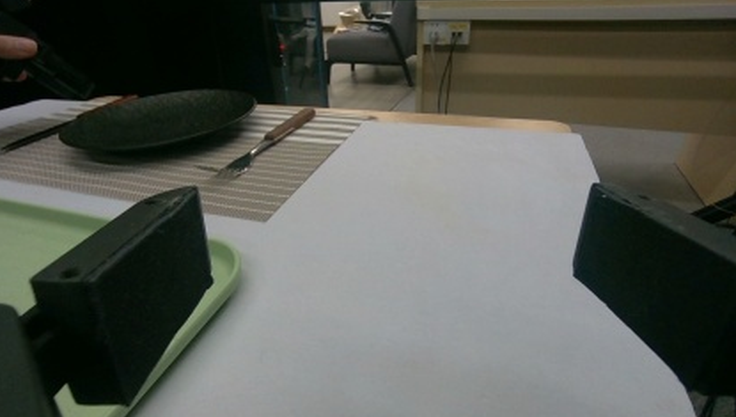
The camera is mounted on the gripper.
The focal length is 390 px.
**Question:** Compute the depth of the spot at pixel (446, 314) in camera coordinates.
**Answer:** roughly 0.198 m

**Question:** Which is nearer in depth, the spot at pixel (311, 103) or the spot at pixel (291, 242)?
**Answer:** the spot at pixel (291, 242)

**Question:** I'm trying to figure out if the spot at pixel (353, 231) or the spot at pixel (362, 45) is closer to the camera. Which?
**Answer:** the spot at pixel (353, 231)

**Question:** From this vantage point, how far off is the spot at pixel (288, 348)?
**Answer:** roughly 0.185 m

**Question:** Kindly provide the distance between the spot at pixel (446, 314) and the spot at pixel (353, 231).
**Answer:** roughly 0.094 m

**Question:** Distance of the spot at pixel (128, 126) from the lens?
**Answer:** roughly 0.456 m

